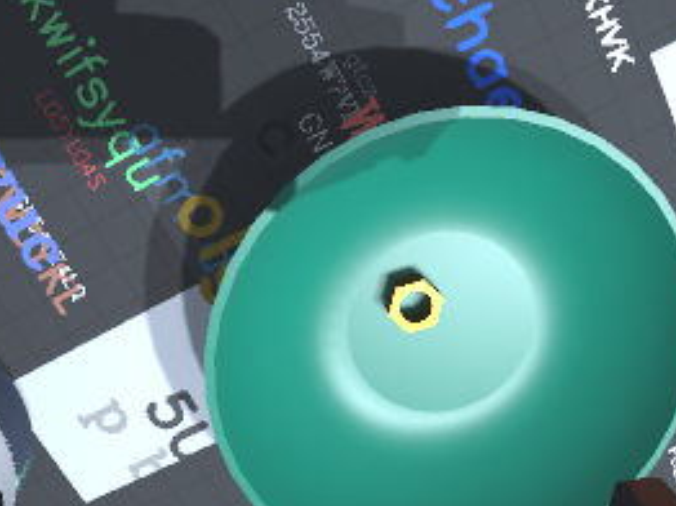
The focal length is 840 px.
Where along the depth axis is the bowl seen at (473, 391), counting from the camera?
a) 18.6 cm
b) 44.4 cm
c) 28.7 cm
c) 28.7 cm
Kindly provide the distance between point (282, 60) and the nut seen at (419, 316).
a) 6.5 cm
b) 9.3 cm
c) 4.6 cm
d) 3.2 cm
b) 9.3 cm
How far away does point (599, 272) sit from the point where this was shot?
a) 6.8 cm
b) 17.0 cm
c) 26.8 cm
d) 10.8 cm
c) 26.8 cm
What's the camera depth reading for the nut seen at (419, 316)?
a) 3.4 cm
b) 6.9 cm
c) 13.7 cm
d) 27.3 cm
d) 27.3 cm
From this vantage point, how far off is point (212, 202)?
a) 17.2 cm
b) 26.3 cm
c) 7.3 cm
d) 11.2 cm
b) 26.3 cm
